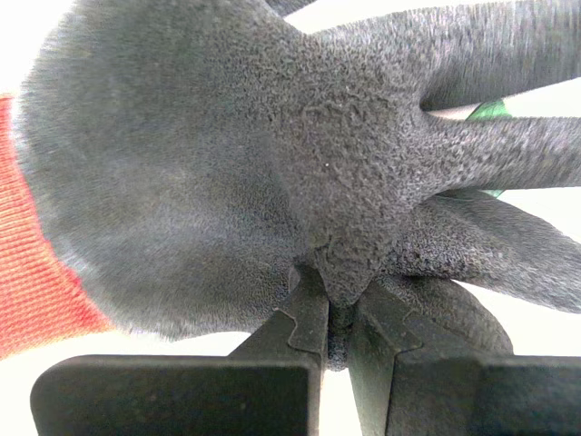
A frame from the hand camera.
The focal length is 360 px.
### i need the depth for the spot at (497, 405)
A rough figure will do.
3 centimeters

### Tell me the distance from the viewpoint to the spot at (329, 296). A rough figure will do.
8 centimeters

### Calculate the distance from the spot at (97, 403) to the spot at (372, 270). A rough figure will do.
7 centimeters

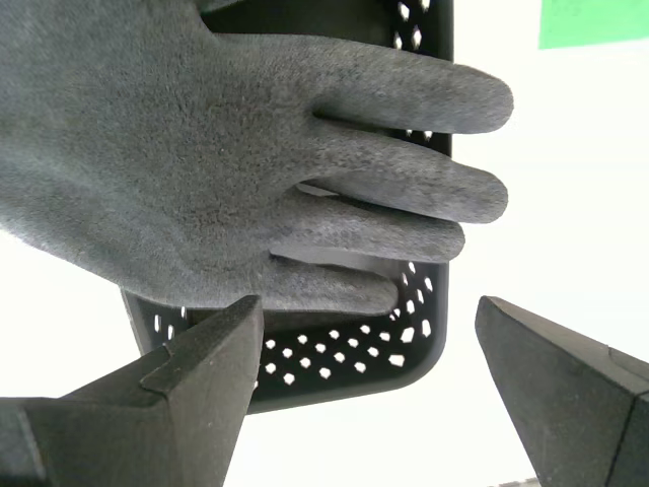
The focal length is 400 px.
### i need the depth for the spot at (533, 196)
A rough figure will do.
24 centimeters

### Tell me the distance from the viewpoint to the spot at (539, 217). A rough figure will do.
24 centimeters

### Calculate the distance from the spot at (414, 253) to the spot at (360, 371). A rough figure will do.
10 centimeters

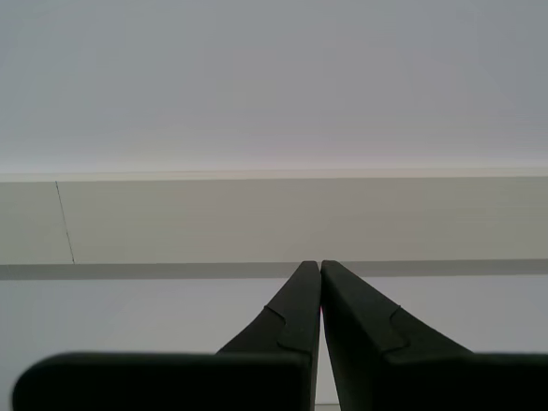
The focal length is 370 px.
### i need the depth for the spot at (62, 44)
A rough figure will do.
41 centimeters

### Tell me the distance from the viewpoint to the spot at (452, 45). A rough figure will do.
41 centimeters

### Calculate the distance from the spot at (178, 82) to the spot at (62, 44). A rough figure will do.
13 centimeters

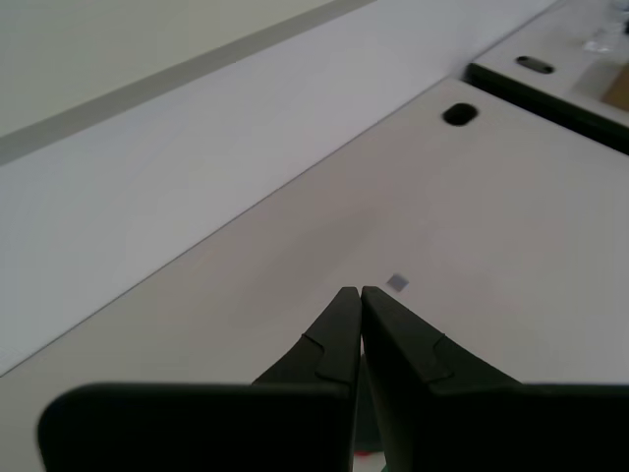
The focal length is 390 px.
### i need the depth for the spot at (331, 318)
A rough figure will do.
8 centimeters

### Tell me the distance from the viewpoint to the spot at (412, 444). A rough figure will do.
6 centimeters

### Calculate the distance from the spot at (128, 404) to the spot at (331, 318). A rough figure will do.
5 centimeters

